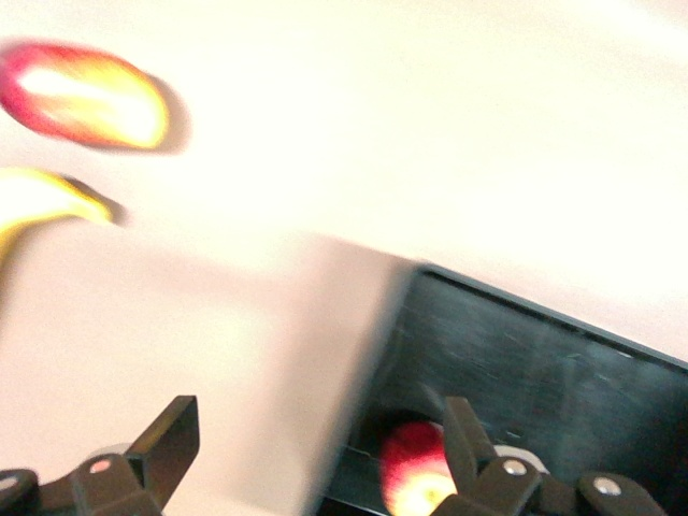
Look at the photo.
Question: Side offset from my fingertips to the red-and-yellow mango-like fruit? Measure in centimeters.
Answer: Left 16.6 cm

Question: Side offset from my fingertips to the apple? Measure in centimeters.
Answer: Right 5.7 cm

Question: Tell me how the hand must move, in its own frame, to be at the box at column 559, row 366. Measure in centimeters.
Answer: Right 18.6 cm; down 3.9 cm; forward 17.7 cm

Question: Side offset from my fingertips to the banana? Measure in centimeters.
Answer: Left 22.7 cm

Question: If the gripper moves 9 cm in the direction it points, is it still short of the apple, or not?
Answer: Yep

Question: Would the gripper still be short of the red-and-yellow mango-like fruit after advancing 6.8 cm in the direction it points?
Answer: Yep

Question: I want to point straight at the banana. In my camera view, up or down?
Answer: Up

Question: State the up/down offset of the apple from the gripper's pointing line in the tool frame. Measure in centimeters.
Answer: Down 9.5 cm

